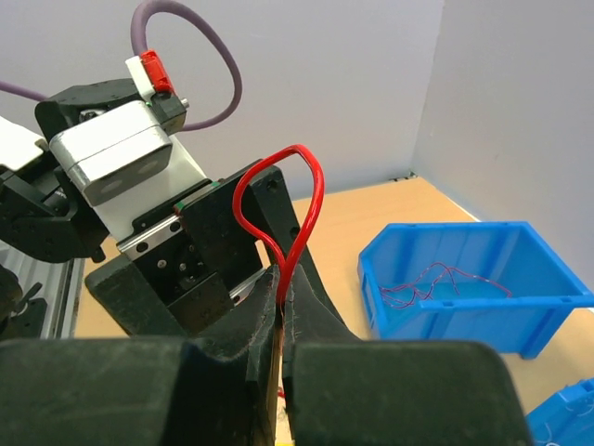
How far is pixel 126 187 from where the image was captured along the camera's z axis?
0.573ft

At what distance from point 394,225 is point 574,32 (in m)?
0.350

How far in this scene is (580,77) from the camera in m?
0.489

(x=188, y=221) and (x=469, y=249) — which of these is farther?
(x=469, y=249)

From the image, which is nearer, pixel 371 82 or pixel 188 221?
pixel 188 221

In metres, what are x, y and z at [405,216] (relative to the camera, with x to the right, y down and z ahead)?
(0.206, -0.018, 0.713)

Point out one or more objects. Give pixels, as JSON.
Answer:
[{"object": "red cable", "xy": [278, 190]}]

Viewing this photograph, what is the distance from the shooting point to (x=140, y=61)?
15.5 centimetres

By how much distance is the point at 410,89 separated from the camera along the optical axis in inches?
29.92

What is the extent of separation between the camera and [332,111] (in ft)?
2.379

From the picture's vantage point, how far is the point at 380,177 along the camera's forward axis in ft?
2.838

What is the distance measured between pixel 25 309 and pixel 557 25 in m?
0.838

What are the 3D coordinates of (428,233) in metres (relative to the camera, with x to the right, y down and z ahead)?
(0.182, 0.011, 0.515)

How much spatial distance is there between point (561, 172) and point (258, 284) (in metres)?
0.593

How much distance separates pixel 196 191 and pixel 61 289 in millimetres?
491

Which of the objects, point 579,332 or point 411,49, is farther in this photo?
point 411,49

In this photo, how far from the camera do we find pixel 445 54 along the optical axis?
0.701 meters

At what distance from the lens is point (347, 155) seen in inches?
31.40
